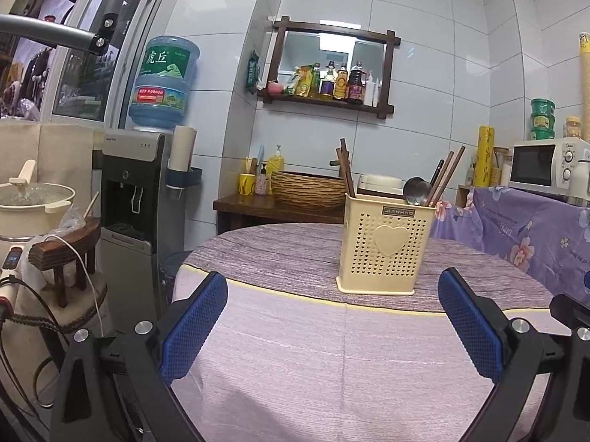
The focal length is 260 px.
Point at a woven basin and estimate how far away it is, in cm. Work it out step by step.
Location: (292, 188)
Edge pixels: (305, 207), (309, 174)
Span in the image = sqrt((309 - 305)**2 + (207 - 174)**2) = 33 px
Actual span ~ 13.8 cm
Depth = focal length * actual span / span in the image = 260 * 13.8 / 33 = 108.7 cm
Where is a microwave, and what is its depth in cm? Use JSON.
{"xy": [542, 165], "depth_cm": 89.0}
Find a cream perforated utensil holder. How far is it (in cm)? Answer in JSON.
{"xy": [385, 233], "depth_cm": 39.1}
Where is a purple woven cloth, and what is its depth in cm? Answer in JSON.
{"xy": [554, 241], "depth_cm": 66.8}
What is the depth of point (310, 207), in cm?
109.4
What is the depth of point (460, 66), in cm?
143.7
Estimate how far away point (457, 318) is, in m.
0.088
